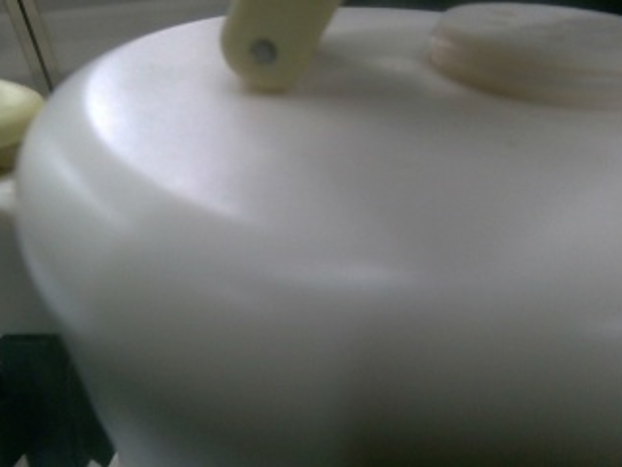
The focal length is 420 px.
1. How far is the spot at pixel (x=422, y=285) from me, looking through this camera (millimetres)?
42 millimetres, roughly.
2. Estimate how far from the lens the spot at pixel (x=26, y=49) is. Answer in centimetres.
Looks like 109.9 centimetres.
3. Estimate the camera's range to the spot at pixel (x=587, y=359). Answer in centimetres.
About 3.9 centimetres.
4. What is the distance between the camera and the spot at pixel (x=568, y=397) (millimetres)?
The camera is 39 millimetres from the spot at pixel (x=568, y=397).
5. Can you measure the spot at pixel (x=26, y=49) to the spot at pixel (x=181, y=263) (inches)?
53.9 inches or so.
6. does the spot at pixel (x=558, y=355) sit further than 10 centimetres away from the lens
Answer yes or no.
No
